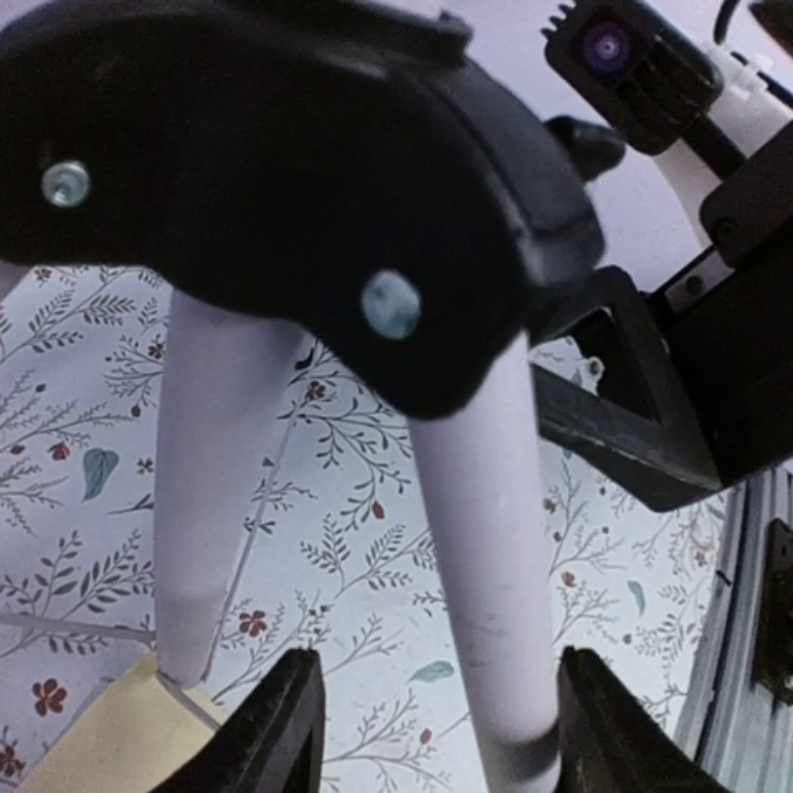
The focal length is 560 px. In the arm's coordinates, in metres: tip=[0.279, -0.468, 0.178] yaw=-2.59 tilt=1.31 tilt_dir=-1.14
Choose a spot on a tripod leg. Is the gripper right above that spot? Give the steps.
Tripod leg: pixel (478, 455)
Where the gripper would land: (274, 774)
Error right in the picture ≈ -0.022 m (measured in the arm's xy plane; from this camera angle, the point appears right of the landing spot)
Error up in the picture ≈ 0.001 m
Picture right, in the arm's axes = (cos(yaw), sin(yaw)) = (cos(-2.59), sin(-2.59)) = (-0.852, -0.524)
Picture up, in the arm's axes = (-sin(yaw), cos(yaw)) = (0.524, -0.852)
Move = error right × picture right + error up × picture up = -0.022 × (-0.852, -0.524) + 0.001 × (0.524, -0.852) = (0.019, 0.011) m
New position = tip + move = (0.279, -0.468) + (0.019, 0.011) = (0.298, -0.457) m
Distance to move = √(0.019² + 0.011²) = 0.022 m
Lined up (within 0.02 m)? 0.022 ≥ 0.02, so no
